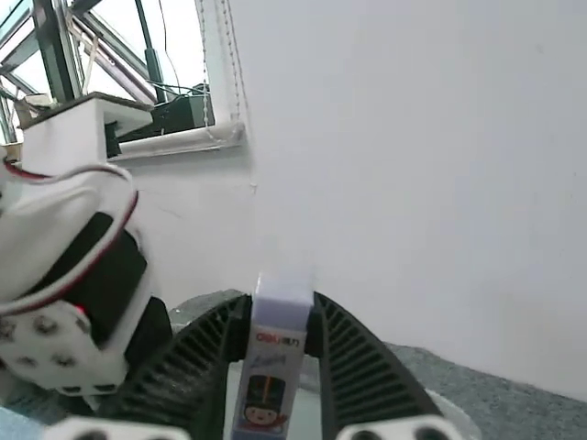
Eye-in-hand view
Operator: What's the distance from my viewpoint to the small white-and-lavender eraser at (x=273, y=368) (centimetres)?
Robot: 12.2 cm
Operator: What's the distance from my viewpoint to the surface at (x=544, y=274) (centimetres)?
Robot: 32.9 cm
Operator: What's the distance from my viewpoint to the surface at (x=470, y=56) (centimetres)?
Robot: 32.3 cm
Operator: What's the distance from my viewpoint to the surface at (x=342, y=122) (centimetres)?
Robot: 41.4 cm
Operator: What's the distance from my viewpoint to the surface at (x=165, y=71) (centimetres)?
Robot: 86.0 cm
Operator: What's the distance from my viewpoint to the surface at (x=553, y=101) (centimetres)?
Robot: 29.4 cm
